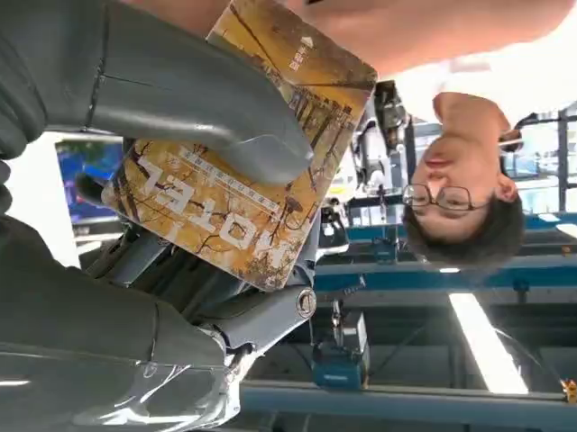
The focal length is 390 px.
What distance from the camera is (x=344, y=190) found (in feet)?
6.486

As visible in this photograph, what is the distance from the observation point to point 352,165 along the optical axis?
1.973 meters

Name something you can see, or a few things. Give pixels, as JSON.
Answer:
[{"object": "card", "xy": [214, 200]}]

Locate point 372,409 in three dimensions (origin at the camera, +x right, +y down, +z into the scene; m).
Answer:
(0.476, 1.101, 2.198)

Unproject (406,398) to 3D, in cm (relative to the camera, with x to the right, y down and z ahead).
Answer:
(65.1, 101.3, 215.6)

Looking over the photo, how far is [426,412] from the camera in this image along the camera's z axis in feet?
7.056

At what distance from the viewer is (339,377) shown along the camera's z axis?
6.896ft

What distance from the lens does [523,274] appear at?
4.122m

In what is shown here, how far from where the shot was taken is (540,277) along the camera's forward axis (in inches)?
161.23

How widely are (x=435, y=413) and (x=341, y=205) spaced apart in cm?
126.4

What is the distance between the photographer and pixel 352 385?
6.883 feet

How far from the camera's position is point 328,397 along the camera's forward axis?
7.359ft
